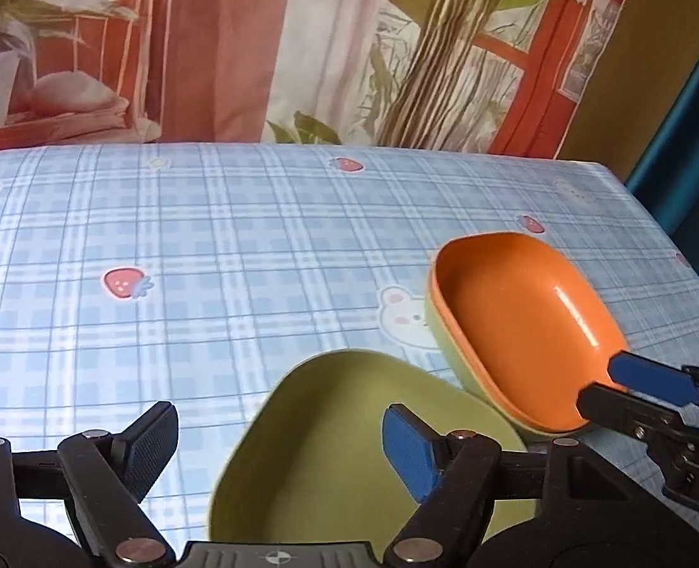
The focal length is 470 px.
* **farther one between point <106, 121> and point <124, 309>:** Point <106, 121>.
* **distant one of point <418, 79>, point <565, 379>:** Point <418, 79>.
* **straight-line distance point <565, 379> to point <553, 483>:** 0.222 meters.
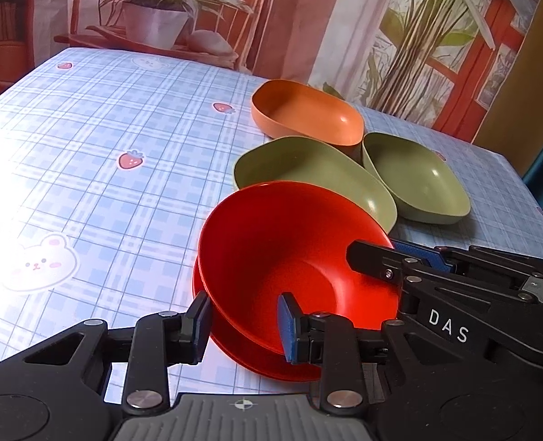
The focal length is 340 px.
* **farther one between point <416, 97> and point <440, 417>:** Point <416, 97>.
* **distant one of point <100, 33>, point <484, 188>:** Point <100, 33>.
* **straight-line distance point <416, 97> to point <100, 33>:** 0.612 meters.
